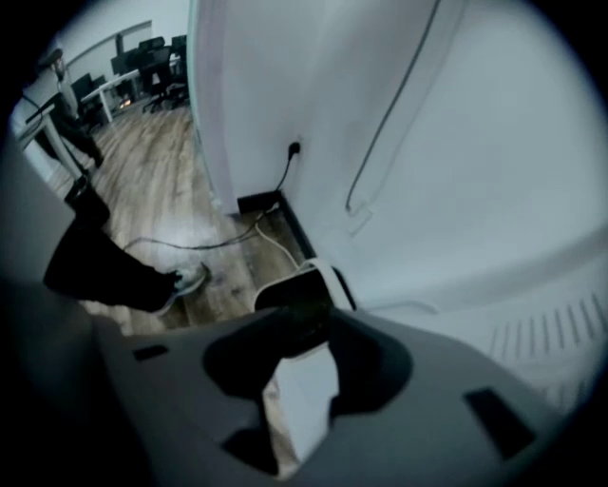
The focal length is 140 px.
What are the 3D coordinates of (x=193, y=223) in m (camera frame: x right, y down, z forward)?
(-0.512, -0.085, 0.551)

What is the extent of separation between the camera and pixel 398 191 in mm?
199

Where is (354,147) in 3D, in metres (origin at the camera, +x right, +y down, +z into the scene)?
(0.094, -0.180, 0.238)

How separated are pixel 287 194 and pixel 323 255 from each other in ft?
1.00

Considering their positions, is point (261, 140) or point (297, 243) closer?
point (261, 140)

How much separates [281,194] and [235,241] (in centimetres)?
28.9

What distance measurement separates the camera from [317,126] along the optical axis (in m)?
0.30

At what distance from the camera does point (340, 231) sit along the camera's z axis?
14.31 inches

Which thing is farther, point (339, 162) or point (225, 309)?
point (225, 309)

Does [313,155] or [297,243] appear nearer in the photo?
[313,155]

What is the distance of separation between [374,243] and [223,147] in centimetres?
48.8

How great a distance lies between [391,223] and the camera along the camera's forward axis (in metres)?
0.23

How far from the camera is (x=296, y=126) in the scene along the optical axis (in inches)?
14.41

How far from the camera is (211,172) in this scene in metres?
0.41

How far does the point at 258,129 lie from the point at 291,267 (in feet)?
1.62

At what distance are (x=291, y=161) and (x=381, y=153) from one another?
349mm

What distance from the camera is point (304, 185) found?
44.9 cm

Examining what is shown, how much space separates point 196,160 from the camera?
28.19 inches

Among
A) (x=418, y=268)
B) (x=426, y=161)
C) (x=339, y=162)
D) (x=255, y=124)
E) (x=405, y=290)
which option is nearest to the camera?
(x=426, y=161)

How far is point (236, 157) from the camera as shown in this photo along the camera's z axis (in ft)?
1.30

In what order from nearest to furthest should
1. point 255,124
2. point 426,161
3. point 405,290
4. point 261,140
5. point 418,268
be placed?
point 426,161 → point 418,268 → point 405,290 → point 255,124 → point 261,140

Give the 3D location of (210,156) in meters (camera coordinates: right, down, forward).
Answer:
(-0.296, -0.264, 0.357)

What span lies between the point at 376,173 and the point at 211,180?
515mm
